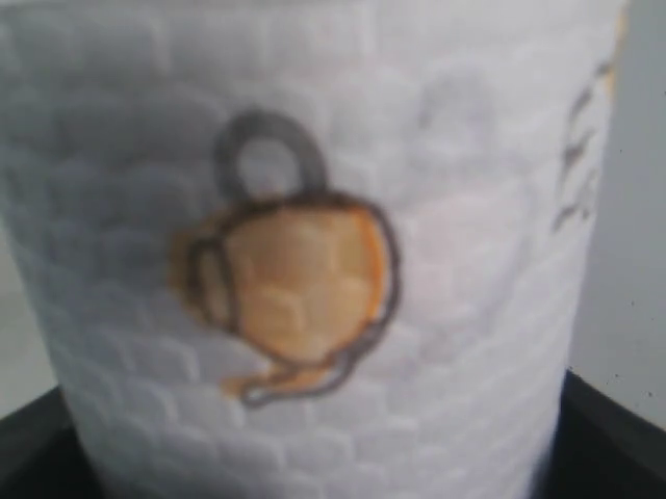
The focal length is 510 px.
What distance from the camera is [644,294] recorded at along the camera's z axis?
1.506 feet

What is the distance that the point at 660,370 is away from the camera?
1.464 ft

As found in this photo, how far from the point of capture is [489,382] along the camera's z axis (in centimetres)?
6.2

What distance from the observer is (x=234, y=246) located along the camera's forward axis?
0.05 metres

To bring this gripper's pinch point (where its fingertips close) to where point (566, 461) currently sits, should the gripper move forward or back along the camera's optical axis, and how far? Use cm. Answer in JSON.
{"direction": "back", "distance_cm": 4.6}

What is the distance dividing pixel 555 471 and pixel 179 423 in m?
0.06

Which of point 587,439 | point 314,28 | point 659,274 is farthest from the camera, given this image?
point 659,274

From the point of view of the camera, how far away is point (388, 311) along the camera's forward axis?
0.06 m

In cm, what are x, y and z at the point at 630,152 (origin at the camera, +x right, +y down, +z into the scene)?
(26.9, -6.8, 46.6)

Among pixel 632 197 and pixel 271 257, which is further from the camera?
pixel 632 197

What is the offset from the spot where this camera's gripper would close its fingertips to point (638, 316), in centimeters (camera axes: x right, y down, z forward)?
(27.3, 4.7, 34.0)

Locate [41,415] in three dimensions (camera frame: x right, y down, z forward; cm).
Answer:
(-3.9, 2.5, 6.9)

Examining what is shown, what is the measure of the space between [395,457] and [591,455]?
29 millimetres

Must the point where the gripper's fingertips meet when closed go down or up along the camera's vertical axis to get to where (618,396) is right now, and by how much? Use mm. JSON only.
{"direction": "down", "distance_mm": 117}

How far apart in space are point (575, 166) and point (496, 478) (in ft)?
0.14

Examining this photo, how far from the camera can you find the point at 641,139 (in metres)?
0.46

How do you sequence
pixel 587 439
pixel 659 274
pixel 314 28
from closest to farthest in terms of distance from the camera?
1. pixel 314 28
2. pixel 587 439
3. pixel 659 274

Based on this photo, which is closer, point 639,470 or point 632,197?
point 639,470

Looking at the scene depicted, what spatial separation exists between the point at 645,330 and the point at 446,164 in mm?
493

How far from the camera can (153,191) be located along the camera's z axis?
0.05 meters

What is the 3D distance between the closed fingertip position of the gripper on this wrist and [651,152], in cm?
45.1

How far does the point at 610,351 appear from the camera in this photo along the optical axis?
46.8cm

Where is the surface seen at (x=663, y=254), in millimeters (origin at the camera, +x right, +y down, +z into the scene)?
(290, 23, 452)

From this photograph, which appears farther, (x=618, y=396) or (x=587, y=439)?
(x=618, y=396)

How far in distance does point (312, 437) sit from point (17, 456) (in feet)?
0.12

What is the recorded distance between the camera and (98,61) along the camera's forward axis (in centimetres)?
4.8

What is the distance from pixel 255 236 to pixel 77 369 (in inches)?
1.14
